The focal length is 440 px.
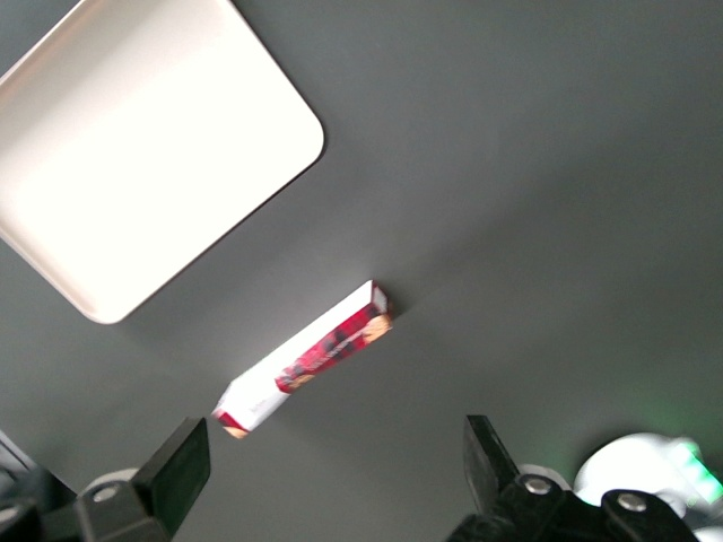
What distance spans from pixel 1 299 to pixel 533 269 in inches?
26.44

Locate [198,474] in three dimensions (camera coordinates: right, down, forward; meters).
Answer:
(-0.054, 0.064, 0.140)

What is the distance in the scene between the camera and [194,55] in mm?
469

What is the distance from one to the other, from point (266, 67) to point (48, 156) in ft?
0.898

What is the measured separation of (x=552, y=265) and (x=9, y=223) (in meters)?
0.664

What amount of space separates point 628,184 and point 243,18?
1.543 ft

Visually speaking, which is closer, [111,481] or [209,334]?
[111,481]

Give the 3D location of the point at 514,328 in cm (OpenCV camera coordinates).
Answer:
(19.6, 6.7, 57.1)

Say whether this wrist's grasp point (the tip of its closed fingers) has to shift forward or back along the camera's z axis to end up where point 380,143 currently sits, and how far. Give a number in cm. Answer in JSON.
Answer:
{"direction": "forward", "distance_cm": 33.6}

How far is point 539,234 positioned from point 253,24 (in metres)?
0.401

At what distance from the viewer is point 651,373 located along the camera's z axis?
590 mm

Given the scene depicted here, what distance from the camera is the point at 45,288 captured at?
54.7 centimetres

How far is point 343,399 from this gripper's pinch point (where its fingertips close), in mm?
451

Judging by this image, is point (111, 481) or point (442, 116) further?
point (442, 116)

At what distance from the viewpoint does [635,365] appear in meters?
0.587

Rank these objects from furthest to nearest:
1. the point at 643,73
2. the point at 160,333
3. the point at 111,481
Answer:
1. the point at 160,333
2. the point at 643,73
3. the point at 111,481

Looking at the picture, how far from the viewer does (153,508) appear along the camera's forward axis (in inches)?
4.42

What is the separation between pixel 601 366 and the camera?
58.8 centimetres

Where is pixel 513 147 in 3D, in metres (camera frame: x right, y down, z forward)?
(0.171, -0.149, 0.501)

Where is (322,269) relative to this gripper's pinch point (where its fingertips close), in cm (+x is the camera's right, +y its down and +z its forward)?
(-4.0, -6.2, 38.2)

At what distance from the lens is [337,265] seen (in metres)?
0.544

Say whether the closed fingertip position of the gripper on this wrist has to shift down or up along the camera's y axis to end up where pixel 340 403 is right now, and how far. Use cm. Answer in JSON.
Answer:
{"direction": "down", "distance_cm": 12.1}

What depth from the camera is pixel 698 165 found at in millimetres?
508

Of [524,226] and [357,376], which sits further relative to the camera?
[357,376]

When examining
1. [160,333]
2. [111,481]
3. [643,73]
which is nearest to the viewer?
[111,481]

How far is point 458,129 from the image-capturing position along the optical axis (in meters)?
0.495

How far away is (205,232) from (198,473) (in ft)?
1.412
